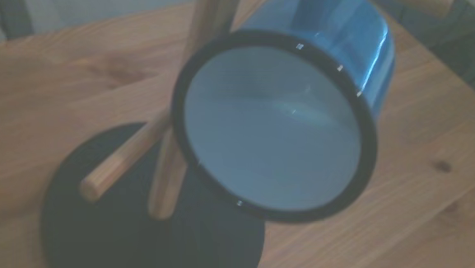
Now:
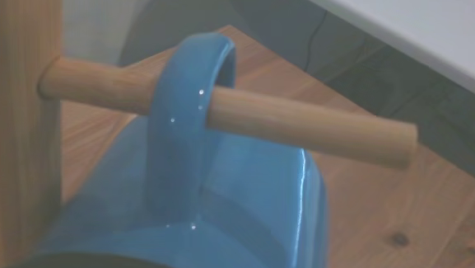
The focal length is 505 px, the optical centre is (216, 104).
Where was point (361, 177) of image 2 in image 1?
[423, 114]
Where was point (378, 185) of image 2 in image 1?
[436, 123]
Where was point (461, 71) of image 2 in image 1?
out of view
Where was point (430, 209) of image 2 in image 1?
out of view
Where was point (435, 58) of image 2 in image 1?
out of view
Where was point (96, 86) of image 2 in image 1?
out of view
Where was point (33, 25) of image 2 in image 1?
out of view
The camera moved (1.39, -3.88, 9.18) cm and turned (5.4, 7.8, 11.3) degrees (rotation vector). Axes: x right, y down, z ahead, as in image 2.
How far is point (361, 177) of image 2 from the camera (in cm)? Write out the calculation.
Match in image 1: (423, 114)
Lens distortion: small
With the camera's turn undone = (423, 114) rotated by (-5.4, -7.8, -11.3) degrees = (350, 127)
Disparity in y = 127 - 177 = -50 px
Pixels from centre = 127 - 104 = 23 px
Depth = (focal length · move down - pixels from centre · move ahead) / disparity = (505 · (-3.88) - 23 · 9.18) / (-50) = (-1959.4 - 211.14) / (-50) = -2170.54 / (-50) = 43.4 cm
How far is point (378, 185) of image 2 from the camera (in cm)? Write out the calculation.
Match in image 1: (436, 123)
Lens distortion: small
With the camera's turn undone = (436, 123) rotated by (-5.4, -7.8, -11.3) degrees = (363, 133)
Disparity in y = 133 - 185 = -52 px
Pixels from centre = 133 - 104 = 29 px
Depth = (focal length · move down - pixels from centre · move ahead) / disparity = (505 · (-3.88) - 29 · 9.18) / (-52) = (-1959.4 - 266.22) / (-52) = -2225.62 / (-52) = 42.8 cm
